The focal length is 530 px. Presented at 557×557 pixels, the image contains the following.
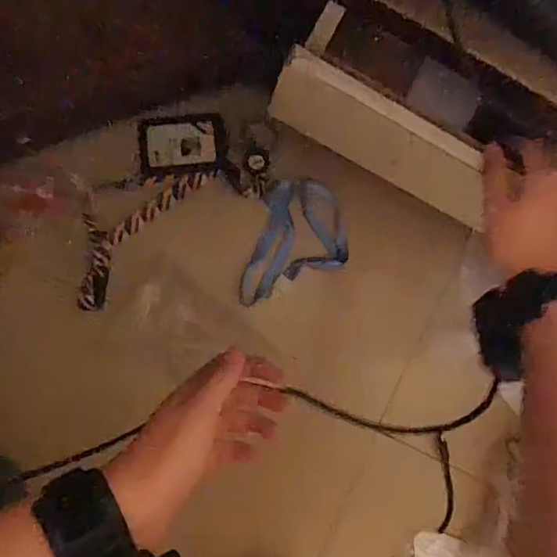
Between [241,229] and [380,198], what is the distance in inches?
6.84

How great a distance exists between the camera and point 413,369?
2.190 ft

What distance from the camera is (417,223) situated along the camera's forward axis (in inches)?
25.17

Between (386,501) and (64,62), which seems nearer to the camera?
(64,62)

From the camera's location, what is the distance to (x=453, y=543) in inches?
26.53

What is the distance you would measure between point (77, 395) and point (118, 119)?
0.32 m

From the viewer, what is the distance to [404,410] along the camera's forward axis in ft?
2.20

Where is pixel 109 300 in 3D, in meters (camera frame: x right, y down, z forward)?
(-0.197, 0.026, 0.613)

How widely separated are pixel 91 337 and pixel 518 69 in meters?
0.49

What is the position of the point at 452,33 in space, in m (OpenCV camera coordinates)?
(0.135, -0.190, 0.408)

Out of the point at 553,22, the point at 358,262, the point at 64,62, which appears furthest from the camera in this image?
the point at 358,262

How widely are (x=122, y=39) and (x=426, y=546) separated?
2.364ft

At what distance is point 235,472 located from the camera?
666 millimetres

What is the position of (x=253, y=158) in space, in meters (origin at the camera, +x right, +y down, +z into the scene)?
(-0.030, -0.145, 0.635)

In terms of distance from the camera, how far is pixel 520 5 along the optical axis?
389mm

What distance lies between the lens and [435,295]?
2.126 feet

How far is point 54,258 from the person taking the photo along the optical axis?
0.60 metres

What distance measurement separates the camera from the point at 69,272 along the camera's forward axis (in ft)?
1.98

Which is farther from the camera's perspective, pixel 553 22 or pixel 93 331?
pixel 93 331

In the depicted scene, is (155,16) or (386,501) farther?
(386,501)

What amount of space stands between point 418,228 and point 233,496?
405 mm

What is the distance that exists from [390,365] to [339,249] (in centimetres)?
16.3

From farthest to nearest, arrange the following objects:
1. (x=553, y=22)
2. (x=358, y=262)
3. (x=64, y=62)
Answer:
(x=358, y=262)
(x=64, y=62)
(x=553, y=22)
